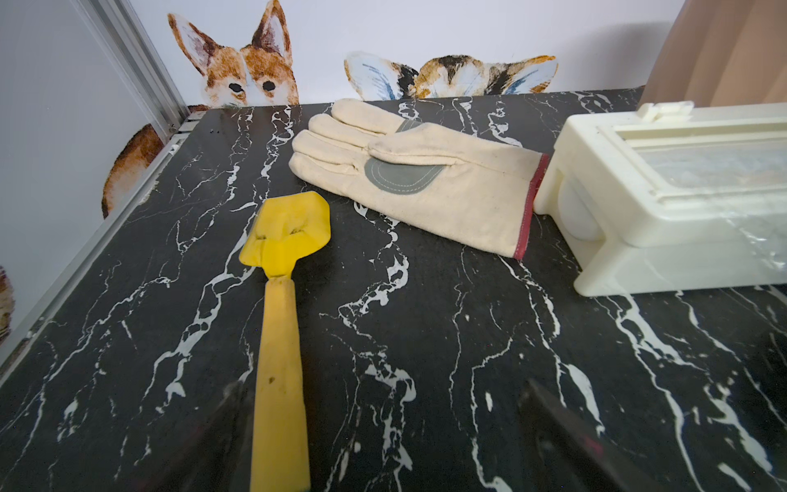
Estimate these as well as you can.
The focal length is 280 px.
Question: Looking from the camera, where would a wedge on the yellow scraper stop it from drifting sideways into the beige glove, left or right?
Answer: Right.

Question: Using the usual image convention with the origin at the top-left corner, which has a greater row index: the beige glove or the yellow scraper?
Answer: The yellow scraper.

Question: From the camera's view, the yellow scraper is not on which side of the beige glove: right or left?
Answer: Right.

